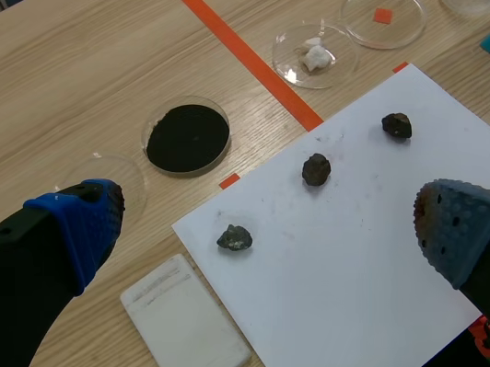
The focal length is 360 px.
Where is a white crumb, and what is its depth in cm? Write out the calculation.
Location: (316, 59)
Opposite edges: (308, 68), (325, 50)
Apparent size = sqrt((325 - 308)^2 + (68 - 50)^2) = 25 px
Actual size: about 2.6 cm
Distance = focal length * actual size / apparent size = 360 * 2.6 / 25 = 37.4 cm
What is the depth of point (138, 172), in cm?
35.4
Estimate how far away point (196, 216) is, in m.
0.330
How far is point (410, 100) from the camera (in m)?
0.360
